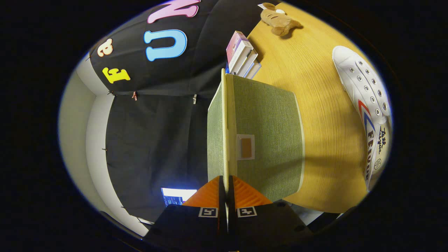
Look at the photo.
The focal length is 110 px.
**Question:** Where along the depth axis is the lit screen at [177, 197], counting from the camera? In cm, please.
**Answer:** 74.7 cm

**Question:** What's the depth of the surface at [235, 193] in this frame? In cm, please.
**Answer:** 9.6 cm

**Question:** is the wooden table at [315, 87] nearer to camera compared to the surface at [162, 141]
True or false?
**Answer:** True

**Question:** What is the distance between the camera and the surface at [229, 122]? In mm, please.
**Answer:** 158 mm

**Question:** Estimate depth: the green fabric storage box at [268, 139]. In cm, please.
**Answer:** 18.4 cm

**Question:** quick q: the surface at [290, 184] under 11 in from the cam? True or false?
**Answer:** True

